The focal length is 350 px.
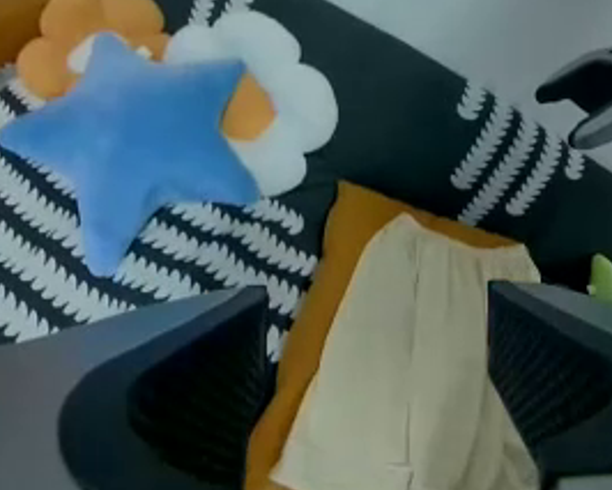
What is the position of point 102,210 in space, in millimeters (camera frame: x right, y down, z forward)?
(-238, -27, 400)

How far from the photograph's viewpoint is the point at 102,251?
0.41m

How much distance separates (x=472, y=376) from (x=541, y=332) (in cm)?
37.9

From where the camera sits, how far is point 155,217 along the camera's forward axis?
0.48 metres

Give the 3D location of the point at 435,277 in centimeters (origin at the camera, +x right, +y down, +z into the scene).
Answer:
(17.2, 5.0, 46.6)

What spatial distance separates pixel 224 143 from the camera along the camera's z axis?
0.48 m

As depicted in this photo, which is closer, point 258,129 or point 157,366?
point 157,366

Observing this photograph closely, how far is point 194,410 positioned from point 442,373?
377 mm

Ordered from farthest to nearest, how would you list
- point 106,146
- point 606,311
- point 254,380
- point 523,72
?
point 523,72
point 106,146
point 254,380
point 606,311

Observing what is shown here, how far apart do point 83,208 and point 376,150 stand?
0.46 meters

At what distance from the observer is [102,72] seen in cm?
41.7

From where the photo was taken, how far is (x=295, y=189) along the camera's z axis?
0.60 m

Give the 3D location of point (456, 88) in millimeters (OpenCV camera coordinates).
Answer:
(250, -251, 501)

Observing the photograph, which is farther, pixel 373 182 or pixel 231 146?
pixel 373 182

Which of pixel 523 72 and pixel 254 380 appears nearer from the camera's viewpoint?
pixel 254 380

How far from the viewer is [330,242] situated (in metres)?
0.52

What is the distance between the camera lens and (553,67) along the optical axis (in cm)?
45.6

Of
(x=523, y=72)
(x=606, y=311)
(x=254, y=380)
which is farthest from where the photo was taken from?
(x=523, y=72)

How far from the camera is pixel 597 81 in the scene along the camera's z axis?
0.27m

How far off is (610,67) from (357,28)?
38.9cm

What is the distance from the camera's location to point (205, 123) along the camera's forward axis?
1.476 feet

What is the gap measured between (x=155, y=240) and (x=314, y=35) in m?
0.40

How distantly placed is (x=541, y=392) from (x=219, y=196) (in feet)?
1.47
